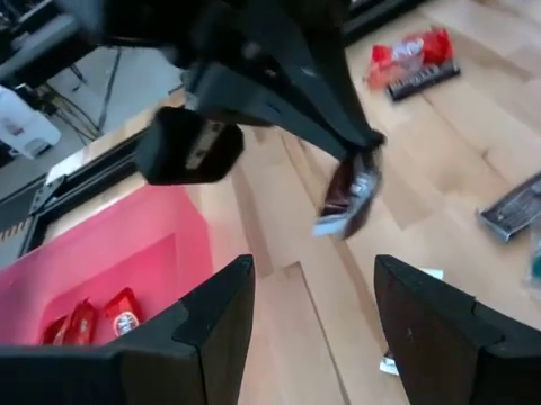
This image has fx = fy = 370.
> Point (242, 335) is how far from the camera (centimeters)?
Roughly 8.7 centimeters from the viewpoint.
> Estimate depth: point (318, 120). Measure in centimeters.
It's about 15.6 centimeters away.
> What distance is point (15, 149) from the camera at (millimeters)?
3297 millimeters, roughly.
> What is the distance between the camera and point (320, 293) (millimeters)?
Roughly 290 millimeters from the viewpoint.
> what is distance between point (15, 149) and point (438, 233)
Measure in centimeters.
It's about 388.9 centimeters.
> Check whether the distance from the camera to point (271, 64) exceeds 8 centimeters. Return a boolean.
True
